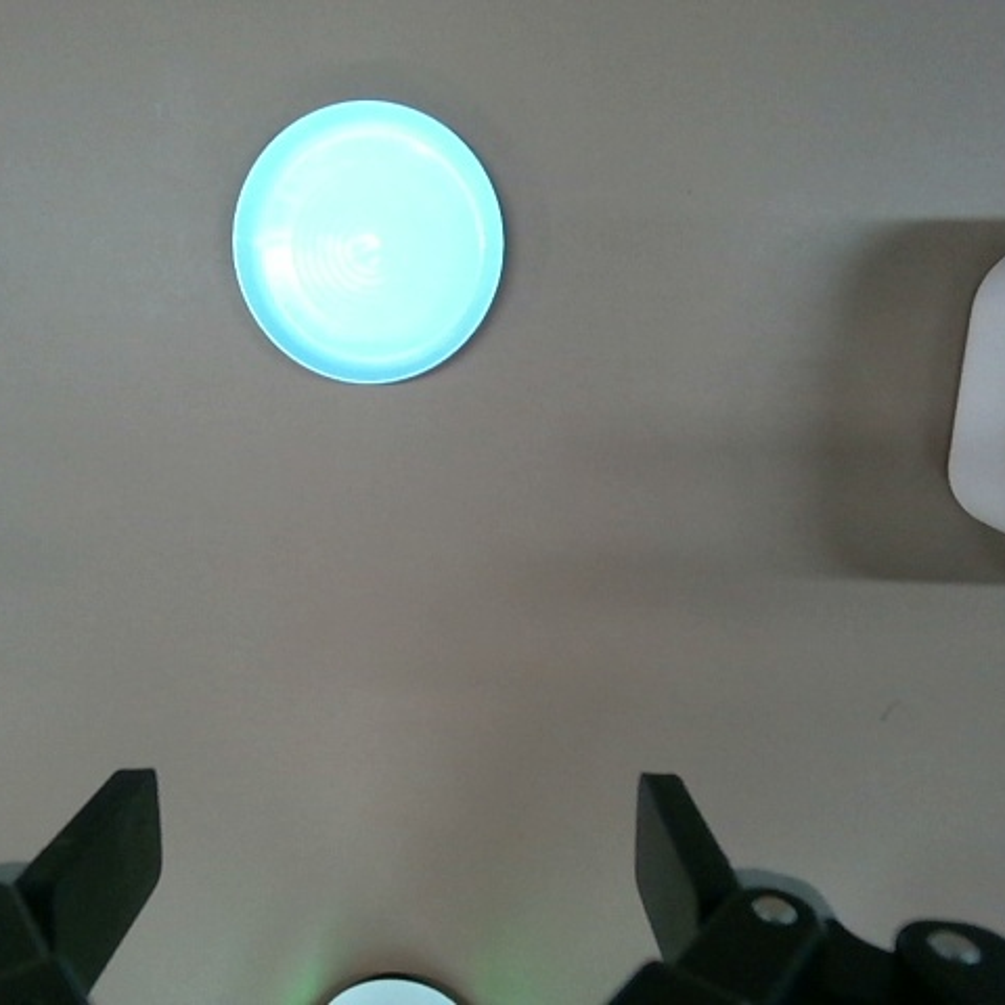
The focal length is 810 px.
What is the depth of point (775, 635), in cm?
61.9
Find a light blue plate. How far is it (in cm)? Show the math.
Location: (369, 214)
Opposite edges: (368, 101), (368, 382)
Span in the image = 382 − 101 = 281 px
True span ≈ 18.6 cm
Distance from the camera = focal length × true span ÷ span in the image = 810 × 18.6 ÷ 281 = 53.6 cm
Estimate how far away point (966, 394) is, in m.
0.552
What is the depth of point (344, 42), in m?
0.542
